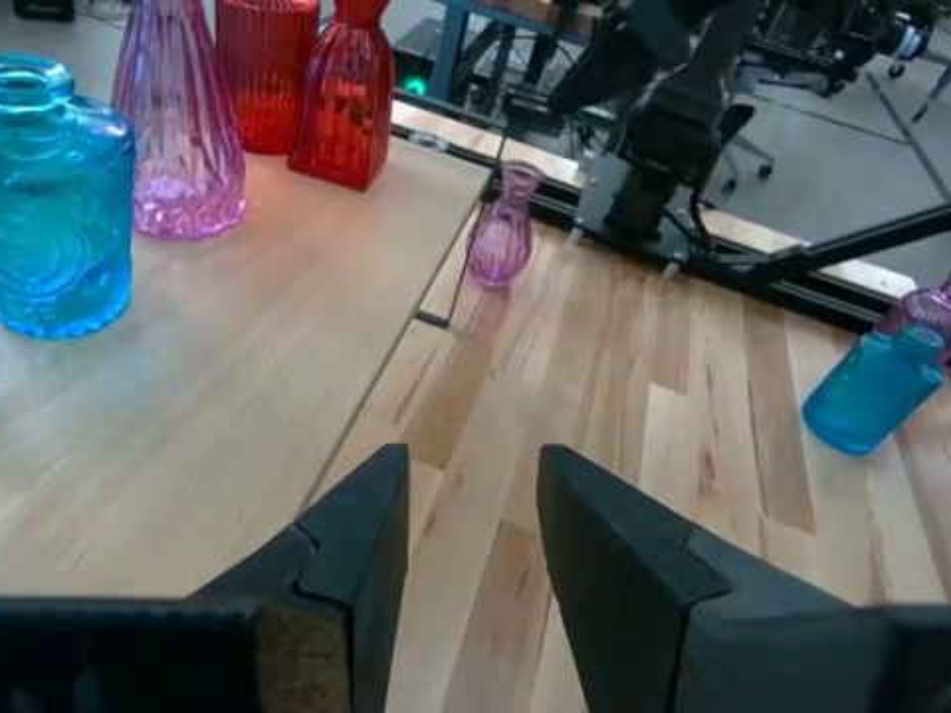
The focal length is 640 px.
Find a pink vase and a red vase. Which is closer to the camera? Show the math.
Pink vase: at (502, 246), depth ≈ 58.1 cm
Red vase: at (347, 101), depth ≈ 36.3 cm
Comparison: 36.3 < 58.1
Closer to the camera: red vase
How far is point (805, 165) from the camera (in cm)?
349.5
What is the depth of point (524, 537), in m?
0.411
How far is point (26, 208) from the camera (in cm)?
21.6
